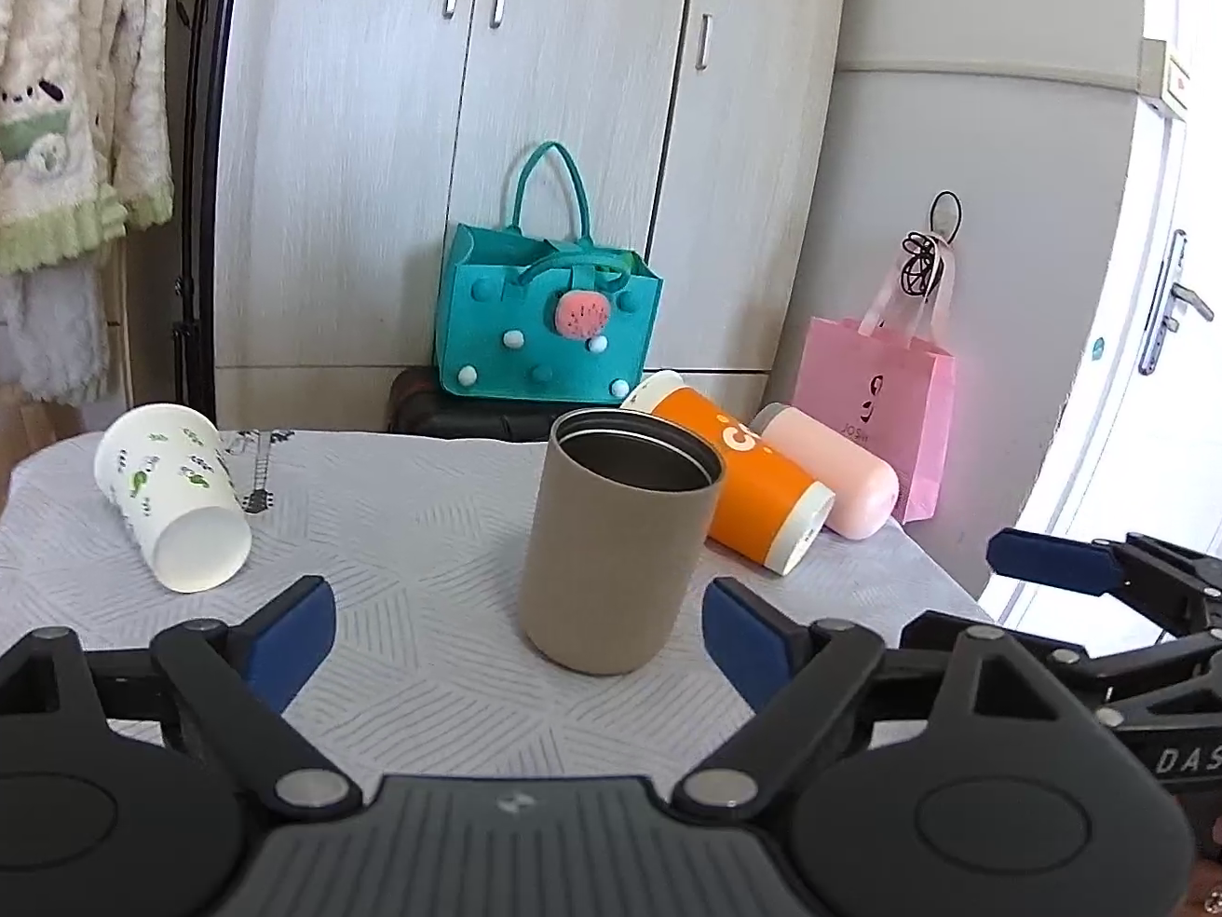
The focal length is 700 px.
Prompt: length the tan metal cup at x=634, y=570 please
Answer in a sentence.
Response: Tip to tip, the tan metal cup at x=634, y=570 measures about 11.8 cm.

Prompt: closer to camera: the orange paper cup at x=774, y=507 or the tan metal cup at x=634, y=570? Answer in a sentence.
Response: Of the orange paper cup at x=774, y=507 and the tan metal cup at x=634, y=570, the camera is closer to the tan metal cup.

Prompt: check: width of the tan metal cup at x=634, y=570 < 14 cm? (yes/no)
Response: Yes

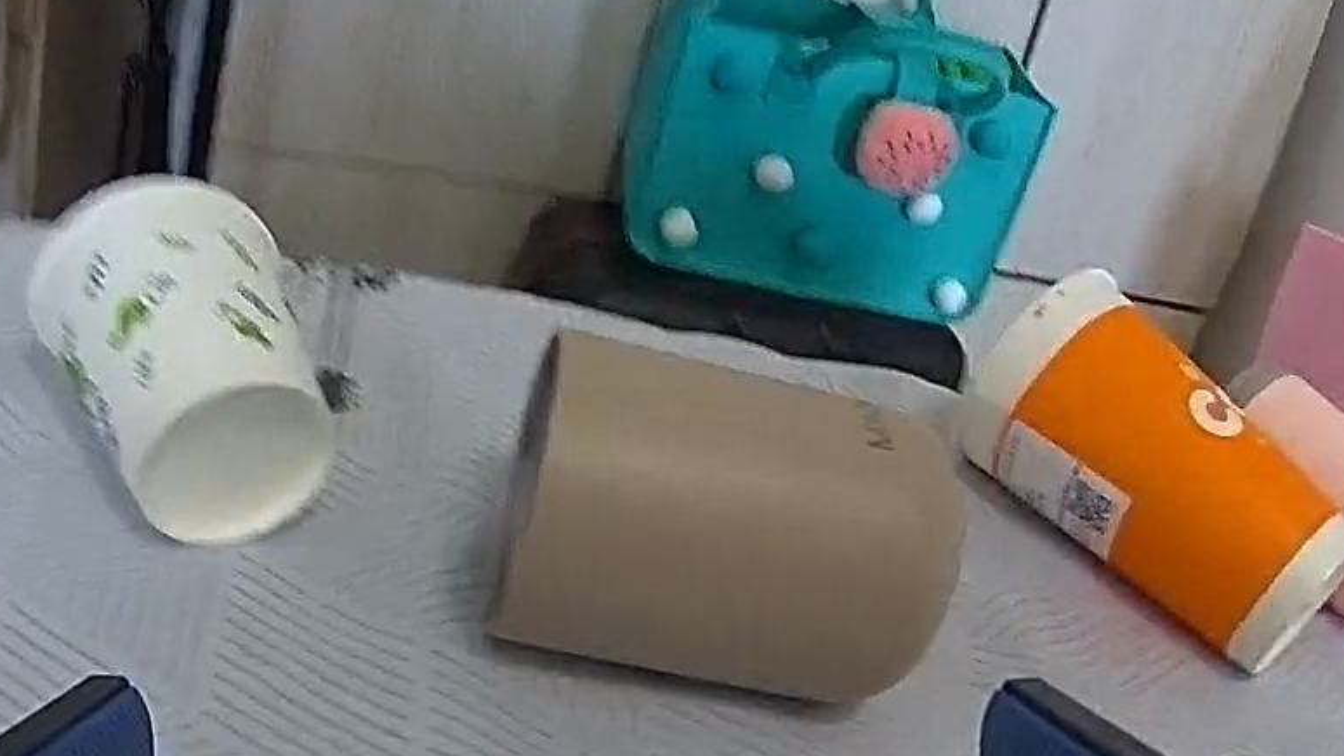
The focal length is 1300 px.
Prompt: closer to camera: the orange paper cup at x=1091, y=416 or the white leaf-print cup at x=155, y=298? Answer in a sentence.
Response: Of the orange paper cup at x=1091, y=416 and the white leaf-print cup at x=155, y=298, the camera is closer to the white leaf-print cup.

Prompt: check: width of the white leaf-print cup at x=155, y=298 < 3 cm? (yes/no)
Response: No

